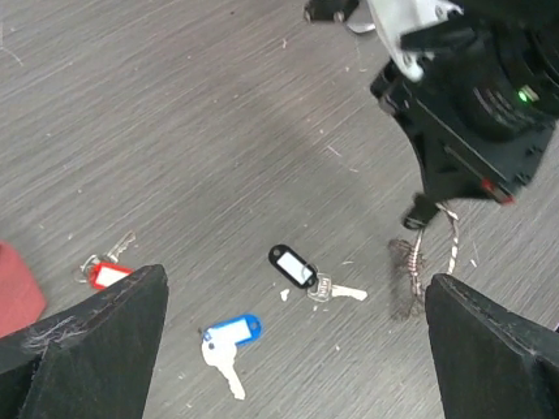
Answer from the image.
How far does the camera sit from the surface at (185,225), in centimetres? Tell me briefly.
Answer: Along the camera's viewing axis, the surface at (185,225) is 44.7 cm out.
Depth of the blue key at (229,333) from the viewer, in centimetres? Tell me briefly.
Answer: In this image, the depth of the blue key at (229,333) is roughly 41.2 cm.
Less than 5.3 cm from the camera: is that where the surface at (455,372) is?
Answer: no
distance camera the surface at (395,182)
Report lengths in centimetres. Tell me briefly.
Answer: Measured from the camera, the surface at (395,182) is 49.6 cm away.
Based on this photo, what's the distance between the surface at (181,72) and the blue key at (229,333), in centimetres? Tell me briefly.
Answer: The distance separating the surface at (181,72) and the blue key at (229,333) is roughly 26.2 cm.
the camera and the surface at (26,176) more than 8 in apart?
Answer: yes
